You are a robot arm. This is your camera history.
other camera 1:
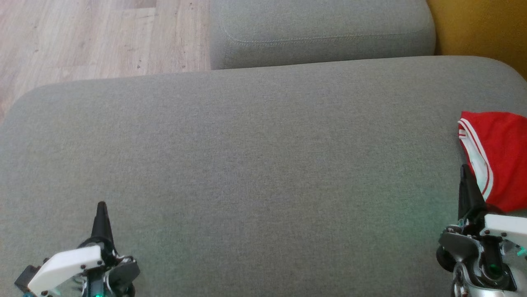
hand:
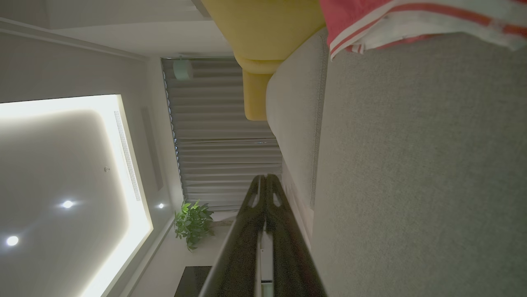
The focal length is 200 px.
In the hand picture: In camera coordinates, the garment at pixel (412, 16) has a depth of 0.100 metres.
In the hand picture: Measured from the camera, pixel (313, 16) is 0.534 metres away.
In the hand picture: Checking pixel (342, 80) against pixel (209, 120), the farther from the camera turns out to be pixel (209, 120).
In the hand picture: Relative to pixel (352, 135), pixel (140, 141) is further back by 2.976 metres.
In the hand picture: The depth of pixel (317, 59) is 0.526 metres.
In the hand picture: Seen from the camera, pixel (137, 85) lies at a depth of 3.081 metres.
